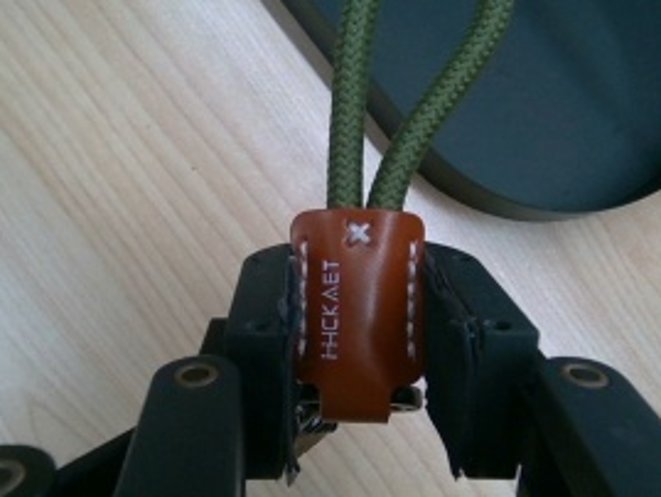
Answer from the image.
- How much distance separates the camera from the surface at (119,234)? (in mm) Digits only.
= 218
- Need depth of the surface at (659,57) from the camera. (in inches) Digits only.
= 9.4
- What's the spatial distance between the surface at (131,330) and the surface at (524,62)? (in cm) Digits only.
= 20.2
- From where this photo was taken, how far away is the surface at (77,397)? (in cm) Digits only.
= 21.1
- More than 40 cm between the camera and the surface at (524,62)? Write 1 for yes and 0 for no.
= 0
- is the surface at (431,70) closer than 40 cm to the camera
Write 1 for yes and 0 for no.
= 1
